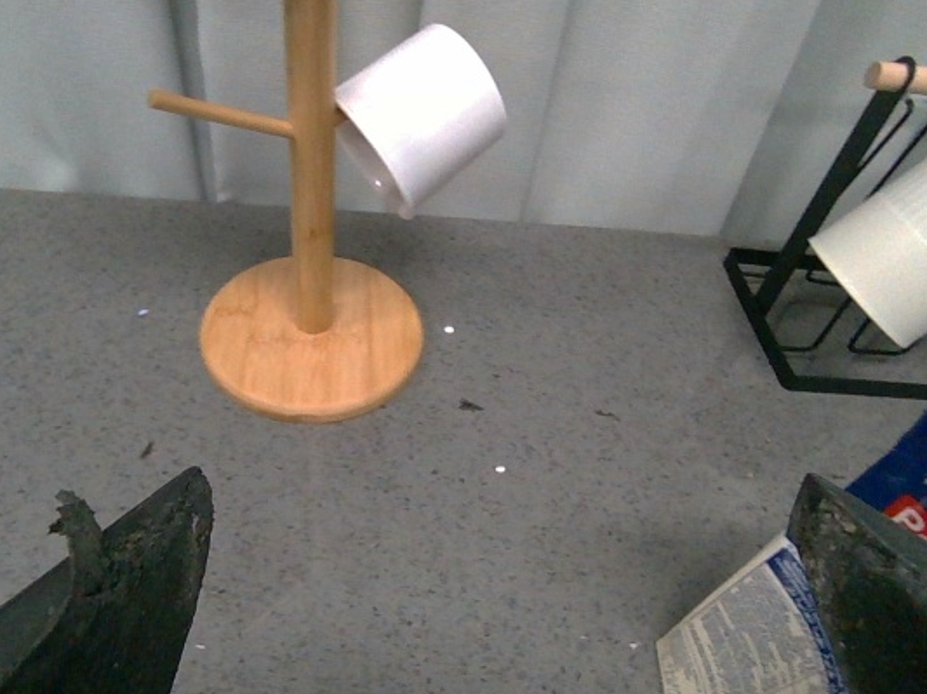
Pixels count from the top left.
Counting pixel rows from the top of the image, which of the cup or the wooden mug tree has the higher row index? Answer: the wooden mug tree
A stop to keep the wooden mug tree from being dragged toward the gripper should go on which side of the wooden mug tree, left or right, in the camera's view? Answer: right
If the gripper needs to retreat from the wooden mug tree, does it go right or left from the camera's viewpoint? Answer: right
